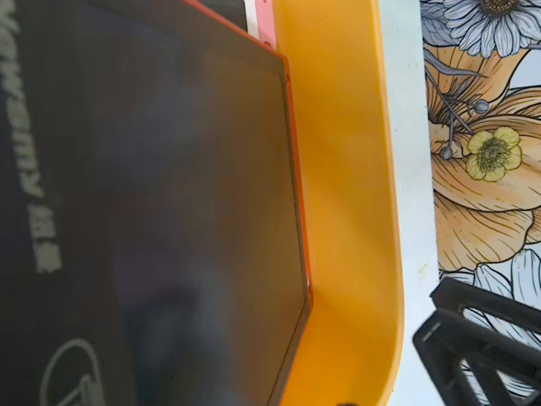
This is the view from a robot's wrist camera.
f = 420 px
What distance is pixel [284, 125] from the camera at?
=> approximately 9 in
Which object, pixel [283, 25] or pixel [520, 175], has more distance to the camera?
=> pixel [520, 175]
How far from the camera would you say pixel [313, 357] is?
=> approximately 10 in
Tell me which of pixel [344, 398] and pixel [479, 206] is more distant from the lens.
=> pixel [479, 206]
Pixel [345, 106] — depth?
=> approximately 10 in
